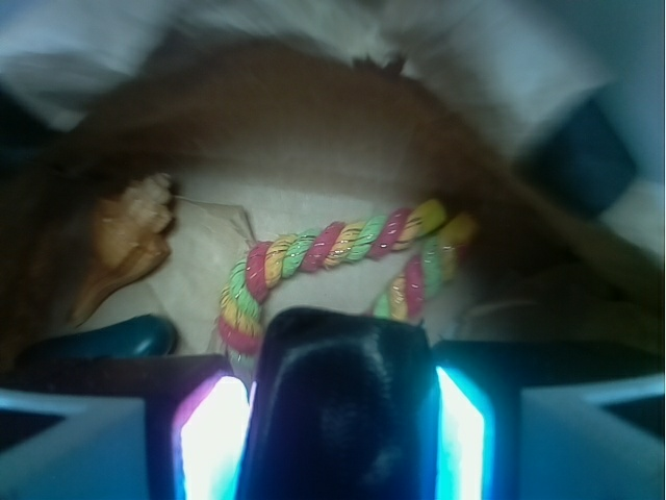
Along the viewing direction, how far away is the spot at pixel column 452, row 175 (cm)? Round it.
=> About 14 centimeters from the camera.
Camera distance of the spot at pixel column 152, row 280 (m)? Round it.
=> 0.16 meters or so.
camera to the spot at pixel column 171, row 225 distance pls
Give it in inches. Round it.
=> 6 inches, roughly.
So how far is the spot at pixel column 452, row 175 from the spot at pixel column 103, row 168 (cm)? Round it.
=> Best guess: 15 centimeters.
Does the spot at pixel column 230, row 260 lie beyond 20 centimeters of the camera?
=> Nope.
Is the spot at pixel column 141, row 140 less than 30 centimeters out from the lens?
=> Yep.
